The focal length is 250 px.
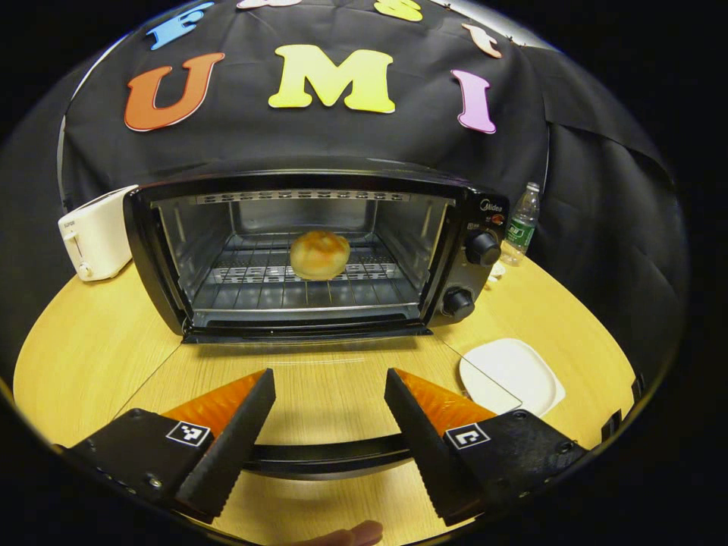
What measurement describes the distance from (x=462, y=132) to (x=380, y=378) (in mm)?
754

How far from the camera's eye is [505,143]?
1.969ft

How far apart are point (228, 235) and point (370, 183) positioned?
26.5cm

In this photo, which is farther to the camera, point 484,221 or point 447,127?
point 447,127

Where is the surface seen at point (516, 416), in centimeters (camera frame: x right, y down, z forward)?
(6.7, 6.7, 6.9)

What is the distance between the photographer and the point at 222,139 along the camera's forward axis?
42.9 cm

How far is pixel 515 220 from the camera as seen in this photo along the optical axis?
42.3 centimetres

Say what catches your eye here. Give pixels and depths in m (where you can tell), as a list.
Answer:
- water bottle (521, 227)
- electric oven (473, 273): 0.221 m
- round wooden table (82, 349)
- wire rack (279, 274)
- white square plate (513, 375): 0.218 m
- white toaster (95, 236)

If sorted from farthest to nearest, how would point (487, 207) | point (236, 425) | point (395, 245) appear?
point (395, 245) → point (487, 207) → point (236, 425)

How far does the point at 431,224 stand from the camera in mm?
224

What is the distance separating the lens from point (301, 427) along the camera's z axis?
15.8 cm

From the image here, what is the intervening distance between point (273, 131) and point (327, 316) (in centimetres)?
52.7

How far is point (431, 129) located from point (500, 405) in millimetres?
717

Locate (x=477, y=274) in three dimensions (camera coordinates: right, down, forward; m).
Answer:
(0.113, 0.001, 0.223)

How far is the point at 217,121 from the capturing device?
1.298 feet

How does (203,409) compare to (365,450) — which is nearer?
(203,409)

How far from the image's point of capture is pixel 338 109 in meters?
0.478

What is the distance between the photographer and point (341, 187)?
152 millimetres
